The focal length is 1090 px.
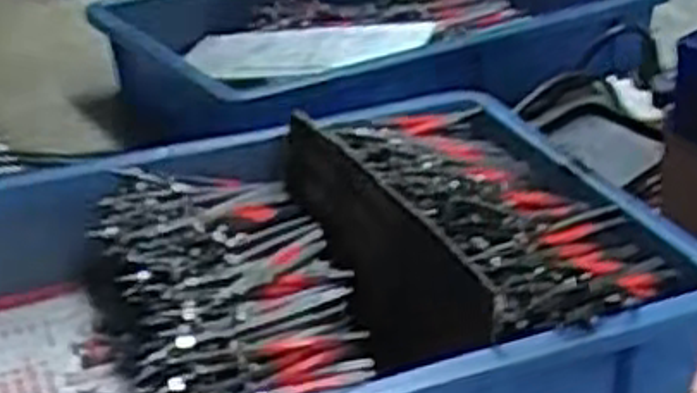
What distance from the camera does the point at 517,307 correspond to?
19.82 inches

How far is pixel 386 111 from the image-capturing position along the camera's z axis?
29.75 inches

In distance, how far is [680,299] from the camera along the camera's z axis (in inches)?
19.92

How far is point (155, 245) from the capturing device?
609 mm

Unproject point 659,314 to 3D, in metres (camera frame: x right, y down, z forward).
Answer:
(0.147, 0.056, 0.501)

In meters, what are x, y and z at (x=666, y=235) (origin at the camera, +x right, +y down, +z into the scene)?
(0.172, 0.021, 0.576)

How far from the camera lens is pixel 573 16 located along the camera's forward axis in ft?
3.118

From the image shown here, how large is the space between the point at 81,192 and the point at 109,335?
0.327 ft

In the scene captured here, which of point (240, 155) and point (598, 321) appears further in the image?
point (240, 155)

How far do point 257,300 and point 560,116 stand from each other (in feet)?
1.271

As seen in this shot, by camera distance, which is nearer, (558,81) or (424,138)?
(424,138)

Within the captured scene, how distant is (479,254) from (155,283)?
176mm

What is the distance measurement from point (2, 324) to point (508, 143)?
1.078 feet

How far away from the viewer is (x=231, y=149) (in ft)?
2.280

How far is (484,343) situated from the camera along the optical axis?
0.479 meters

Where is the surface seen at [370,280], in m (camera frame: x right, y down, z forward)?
(0.013, 0.046, 0.598)

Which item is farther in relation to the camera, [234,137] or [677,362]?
[234,137]

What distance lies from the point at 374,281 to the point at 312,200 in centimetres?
6.8

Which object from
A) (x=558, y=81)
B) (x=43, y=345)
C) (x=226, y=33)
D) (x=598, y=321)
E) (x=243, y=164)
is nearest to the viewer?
(x=598, y=321)

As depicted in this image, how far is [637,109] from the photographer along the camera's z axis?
886 mm

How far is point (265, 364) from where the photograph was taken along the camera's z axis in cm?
55.3

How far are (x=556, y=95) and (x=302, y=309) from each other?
1.267 feet

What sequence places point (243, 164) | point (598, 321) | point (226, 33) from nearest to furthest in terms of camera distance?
point (598, 321), point (243, 164), point (226, 33)
